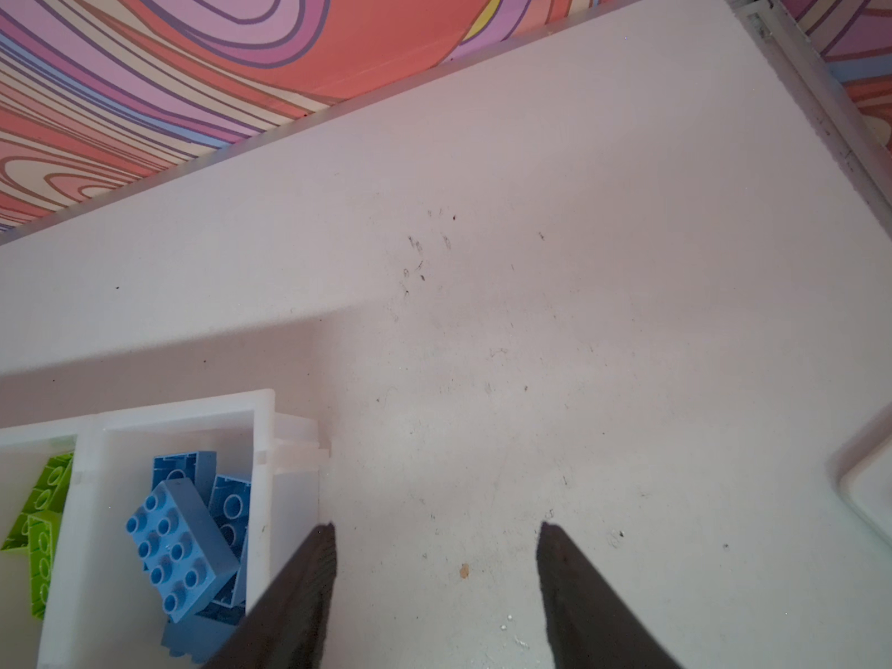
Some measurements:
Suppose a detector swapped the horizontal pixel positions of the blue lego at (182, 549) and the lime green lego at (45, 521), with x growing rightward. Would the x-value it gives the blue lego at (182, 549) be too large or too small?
too small
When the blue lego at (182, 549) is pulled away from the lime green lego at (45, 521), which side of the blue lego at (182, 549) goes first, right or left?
right
